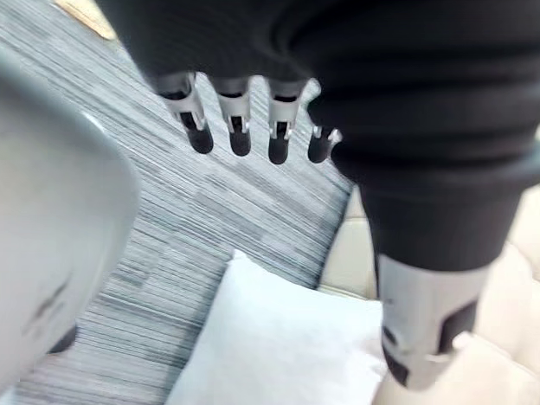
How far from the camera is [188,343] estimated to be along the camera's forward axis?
52.4cm

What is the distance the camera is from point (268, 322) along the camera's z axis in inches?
17.89

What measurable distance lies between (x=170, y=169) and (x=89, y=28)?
0.278m

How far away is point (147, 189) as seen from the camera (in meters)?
0.510

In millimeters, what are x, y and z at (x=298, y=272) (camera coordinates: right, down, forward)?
(73, 182, 672)

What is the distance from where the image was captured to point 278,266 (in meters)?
0.645

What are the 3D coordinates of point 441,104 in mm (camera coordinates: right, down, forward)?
(30, -17, 45)

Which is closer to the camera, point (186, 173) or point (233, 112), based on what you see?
point (233, 112)

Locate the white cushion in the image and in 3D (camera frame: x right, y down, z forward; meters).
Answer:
(277, 348), at (0.012, 0.240, 0.422)

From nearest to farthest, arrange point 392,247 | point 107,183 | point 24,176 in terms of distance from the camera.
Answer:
point 392,247 → point 24,176 → point 107,183

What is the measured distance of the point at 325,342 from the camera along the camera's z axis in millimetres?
389

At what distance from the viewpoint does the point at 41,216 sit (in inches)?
4.05

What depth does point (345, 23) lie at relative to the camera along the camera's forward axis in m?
0.047

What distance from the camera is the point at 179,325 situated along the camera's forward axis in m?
0.518

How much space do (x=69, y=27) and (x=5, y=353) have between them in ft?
1.872

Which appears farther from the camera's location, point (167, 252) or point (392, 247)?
point (167, 252)

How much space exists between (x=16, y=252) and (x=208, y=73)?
0.095m

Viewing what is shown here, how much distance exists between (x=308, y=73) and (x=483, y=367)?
0.534m
